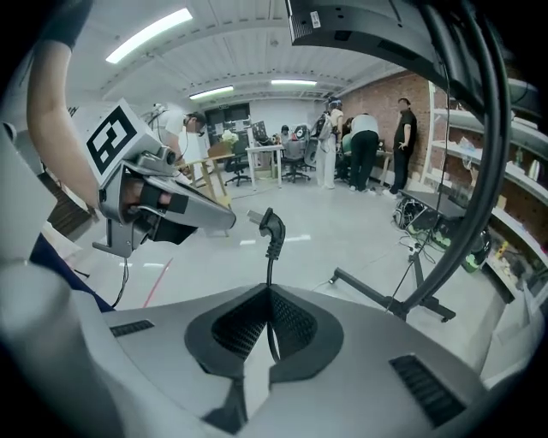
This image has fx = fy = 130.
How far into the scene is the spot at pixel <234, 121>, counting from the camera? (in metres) ~3.980 m
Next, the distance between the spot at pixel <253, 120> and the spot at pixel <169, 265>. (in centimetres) ~514.7 cm
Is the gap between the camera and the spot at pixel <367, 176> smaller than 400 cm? yes
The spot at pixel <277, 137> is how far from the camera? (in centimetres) ~201.1 cm
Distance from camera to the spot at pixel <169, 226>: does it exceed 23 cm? no
